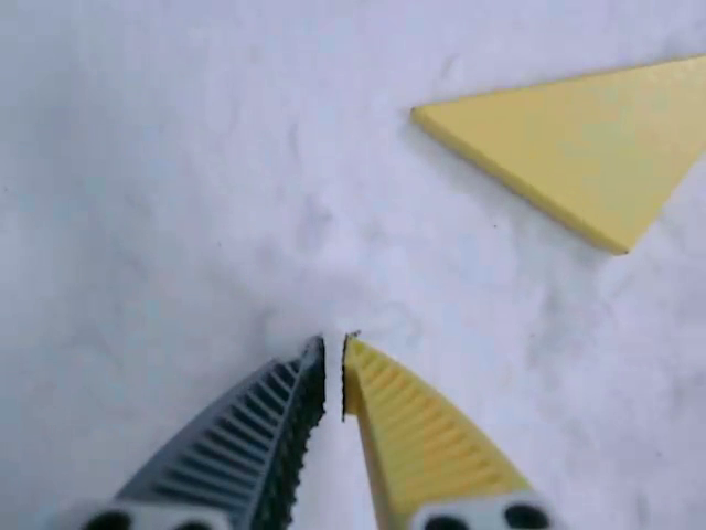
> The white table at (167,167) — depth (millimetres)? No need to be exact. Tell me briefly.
Roughly 133mm.
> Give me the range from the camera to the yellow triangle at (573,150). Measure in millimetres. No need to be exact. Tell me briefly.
Around 124mm.
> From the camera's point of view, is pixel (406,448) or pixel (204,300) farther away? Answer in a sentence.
Pixel (204,300), it's more distant.
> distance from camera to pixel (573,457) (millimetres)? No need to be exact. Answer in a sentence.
It's 128mm away.
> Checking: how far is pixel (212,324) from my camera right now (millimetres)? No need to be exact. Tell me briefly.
Approximately 132mm.
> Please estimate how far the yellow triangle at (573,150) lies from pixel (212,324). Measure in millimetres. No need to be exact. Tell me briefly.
Around 101mm.
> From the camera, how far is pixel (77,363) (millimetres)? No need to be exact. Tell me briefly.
Depth: 134mm.
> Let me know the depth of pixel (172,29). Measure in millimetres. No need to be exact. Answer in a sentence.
I'd say 133mm.
